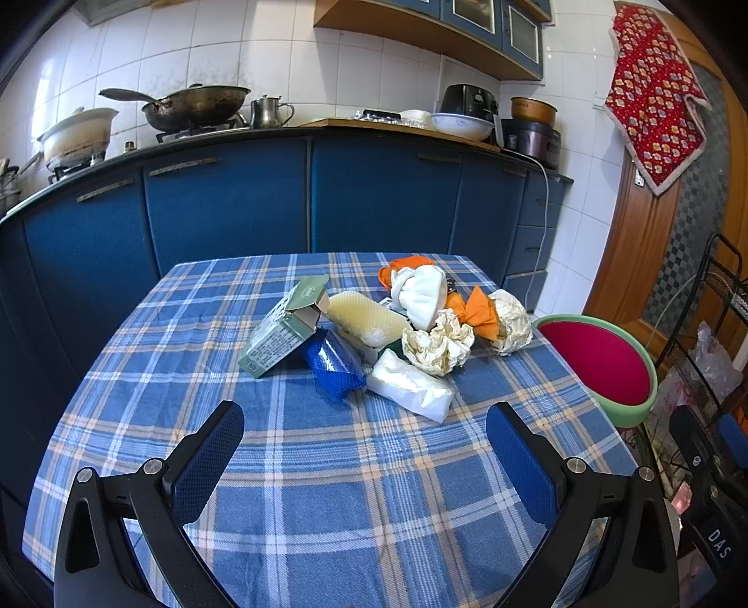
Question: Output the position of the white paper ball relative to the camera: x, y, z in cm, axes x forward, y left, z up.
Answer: (26.1, -14.4, -0.4)

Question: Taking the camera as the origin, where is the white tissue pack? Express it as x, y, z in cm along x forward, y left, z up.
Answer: (21.8, -3.3, -5.2)

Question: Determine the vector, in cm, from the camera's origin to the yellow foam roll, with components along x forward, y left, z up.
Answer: (26.4, -0.3, 0.1)

